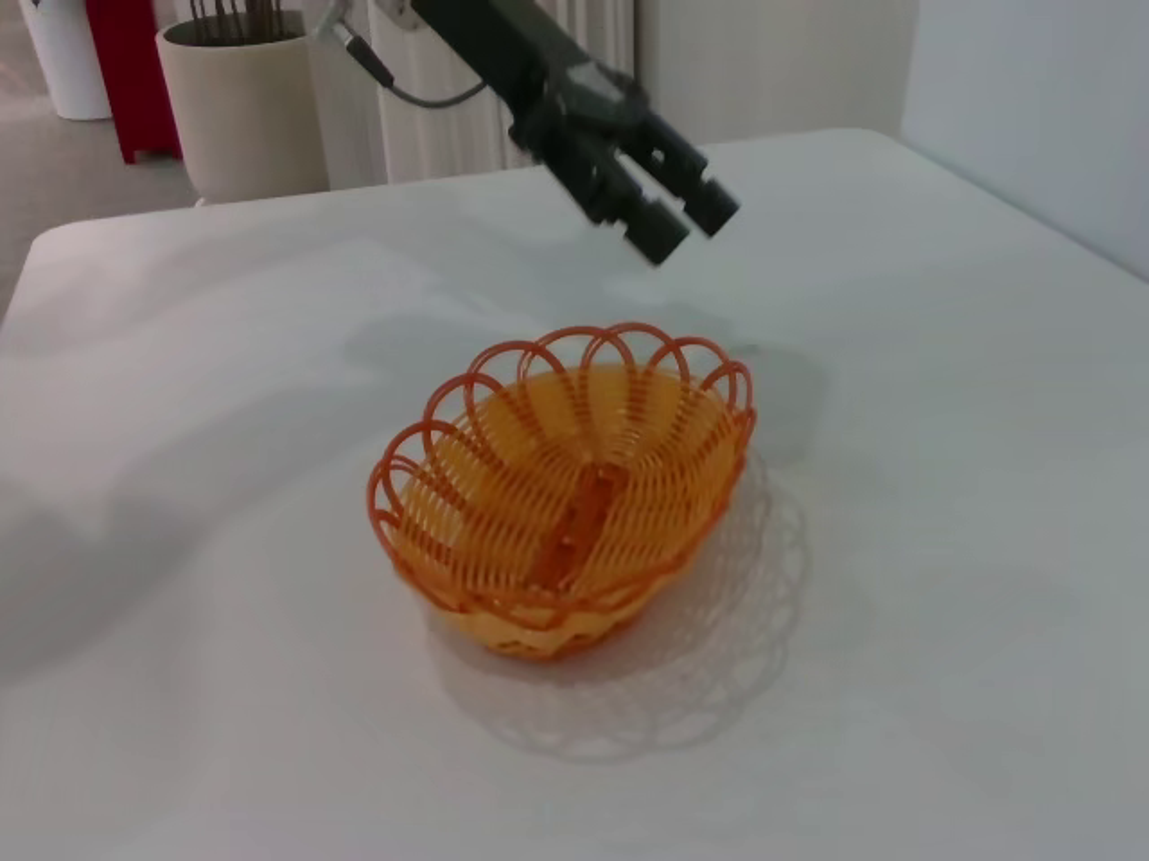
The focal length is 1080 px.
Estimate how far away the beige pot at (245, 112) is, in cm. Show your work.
True span ≈ 27.8 cm
Opposite edges: (174, 118), (314, 97)
Span in the image = sqrt((314 - 174)^2 + (118 - 97)^2) = 142 px
Depth = focal length * true span / span in the image = 1080 * 27.8 / 142 = 211.4 cm
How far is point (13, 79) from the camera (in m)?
3.447
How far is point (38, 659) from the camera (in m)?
0.365
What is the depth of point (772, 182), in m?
0.741
